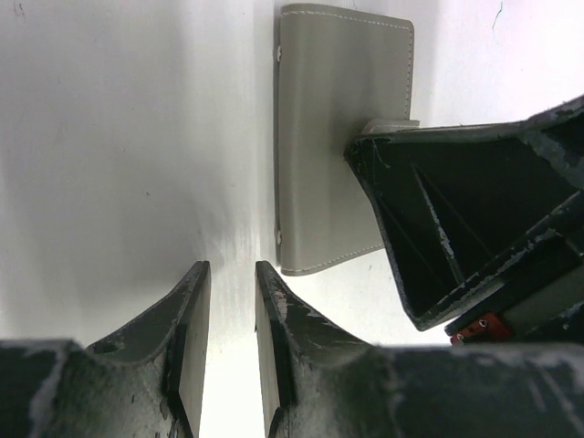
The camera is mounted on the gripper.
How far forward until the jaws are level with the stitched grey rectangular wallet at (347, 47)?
Around 76 millimeters

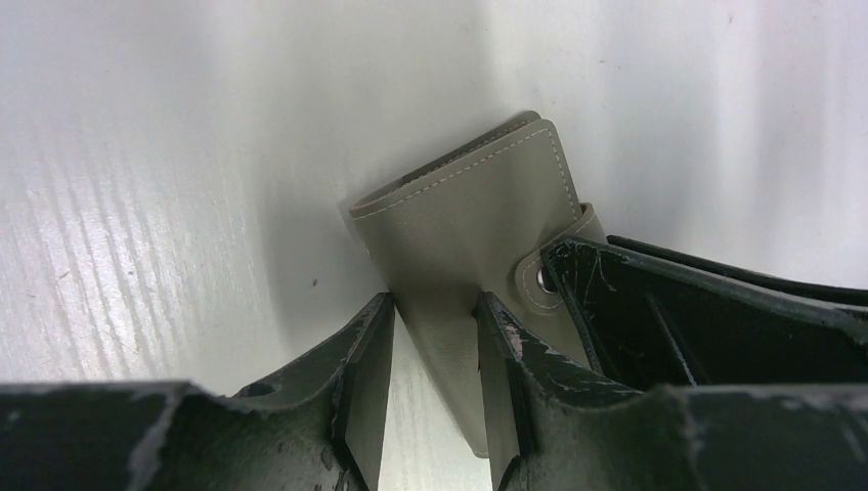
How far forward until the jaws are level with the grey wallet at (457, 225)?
Around 17 millimeters

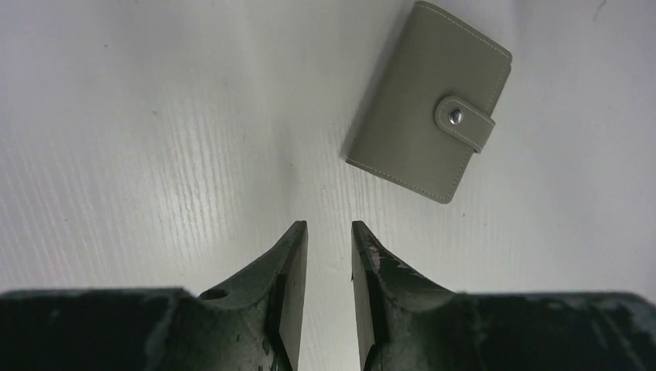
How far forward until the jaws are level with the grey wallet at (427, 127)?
Around 76 millimeters

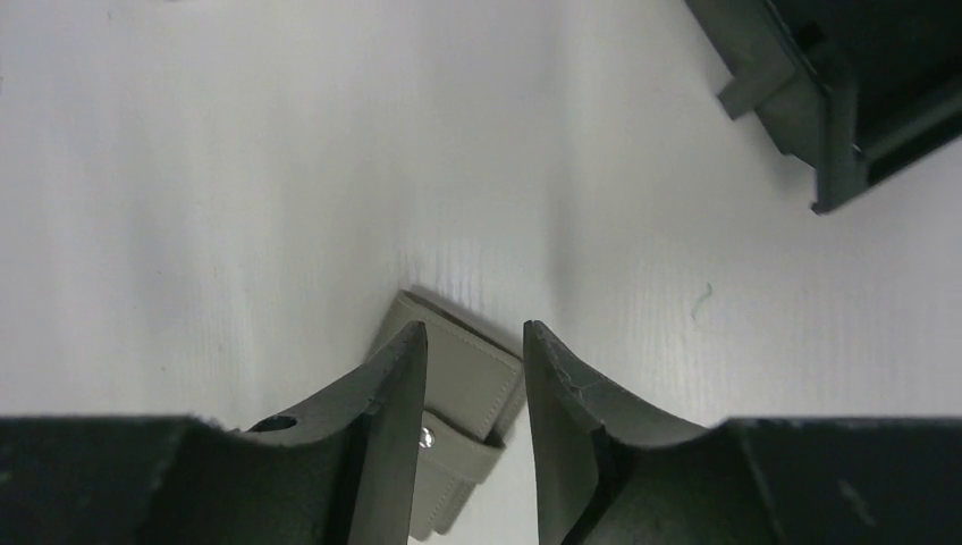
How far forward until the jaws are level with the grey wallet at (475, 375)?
Around 27 millimeters

